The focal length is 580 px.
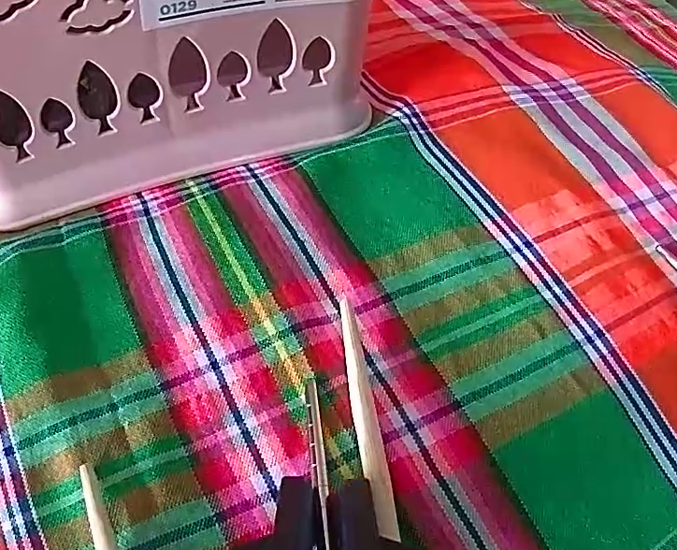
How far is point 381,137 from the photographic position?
200 millimetres

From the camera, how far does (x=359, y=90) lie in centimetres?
19.9

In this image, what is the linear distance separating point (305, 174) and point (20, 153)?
0.09 m

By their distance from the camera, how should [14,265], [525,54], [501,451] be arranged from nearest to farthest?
[501,451] → [14,265] → [525,54]

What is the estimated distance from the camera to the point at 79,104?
0.16 m

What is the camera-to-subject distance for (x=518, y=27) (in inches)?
10.59

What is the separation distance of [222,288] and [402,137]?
8.9 centimetres

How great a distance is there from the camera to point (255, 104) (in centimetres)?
18.3

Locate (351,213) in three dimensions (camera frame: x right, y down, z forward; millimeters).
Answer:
(4, -19, 178)

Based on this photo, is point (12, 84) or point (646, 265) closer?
point (12, 84)

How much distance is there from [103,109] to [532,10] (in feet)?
0.79

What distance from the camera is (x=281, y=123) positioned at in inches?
7.51

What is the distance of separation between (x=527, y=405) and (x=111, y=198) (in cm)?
14.2

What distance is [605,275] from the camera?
0.17m

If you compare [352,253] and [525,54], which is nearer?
[352,253]

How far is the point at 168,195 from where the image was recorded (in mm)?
181

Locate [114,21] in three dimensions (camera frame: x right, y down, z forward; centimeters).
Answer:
(-6.1, -7.2, 14.0)

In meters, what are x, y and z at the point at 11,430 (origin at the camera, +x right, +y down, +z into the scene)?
(-0.084, 0.038, 0.126)

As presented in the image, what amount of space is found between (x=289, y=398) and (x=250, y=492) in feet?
0.08

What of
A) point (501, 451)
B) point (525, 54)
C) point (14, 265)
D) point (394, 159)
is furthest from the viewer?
point (525, 54)

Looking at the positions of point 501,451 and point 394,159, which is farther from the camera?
point 394,159

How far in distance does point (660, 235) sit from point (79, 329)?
194 millimetres

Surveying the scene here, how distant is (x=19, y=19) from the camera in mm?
126
